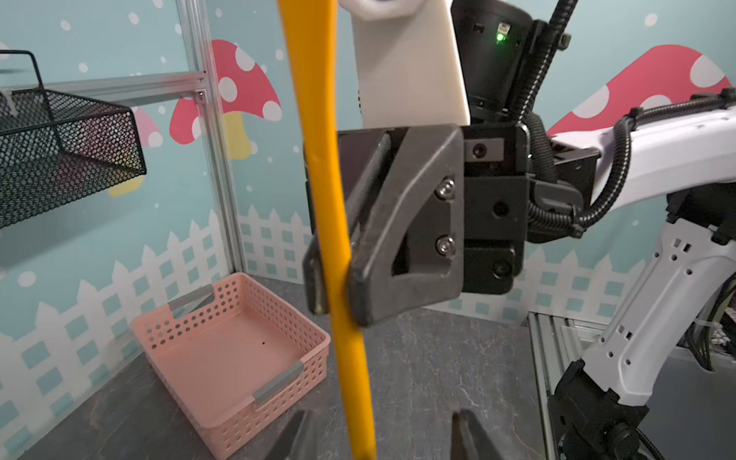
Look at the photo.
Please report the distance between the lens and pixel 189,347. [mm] approx. 672 millimeters
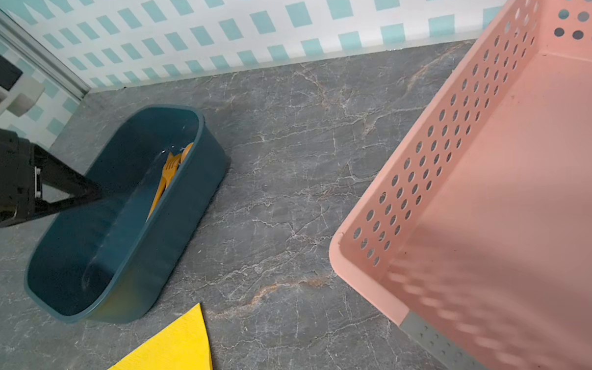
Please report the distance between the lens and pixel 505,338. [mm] approx. 204 millimeters
